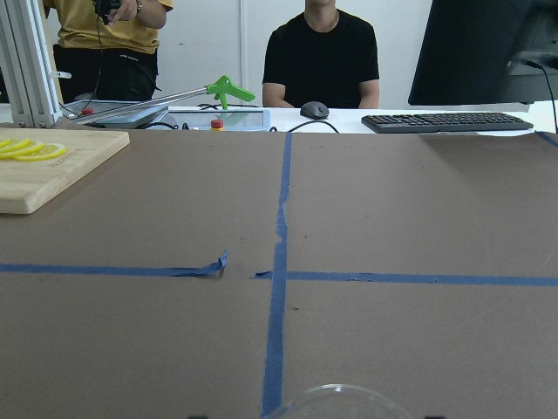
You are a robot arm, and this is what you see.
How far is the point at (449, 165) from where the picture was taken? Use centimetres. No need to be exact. 53 cm
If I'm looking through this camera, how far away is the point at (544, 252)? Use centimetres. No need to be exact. 33 cm
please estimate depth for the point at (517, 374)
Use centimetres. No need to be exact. 22 cm
